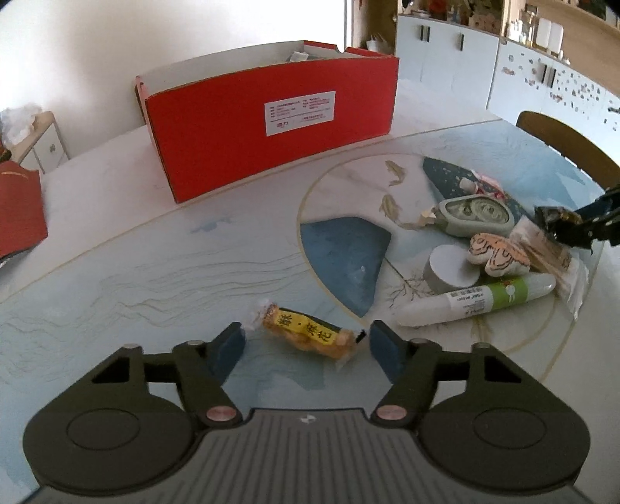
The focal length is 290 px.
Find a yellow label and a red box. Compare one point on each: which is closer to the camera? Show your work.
Yellow label: pixel (300, 324), depth ≈ 14.4 cm
Red box: pixel (218, 128), depth ≈ 22.4 cm
Comparison: 14.4 < 22.4
Closer: yellow label
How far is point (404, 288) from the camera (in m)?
0.186
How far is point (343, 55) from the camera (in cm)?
33.0
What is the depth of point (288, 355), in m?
0.157
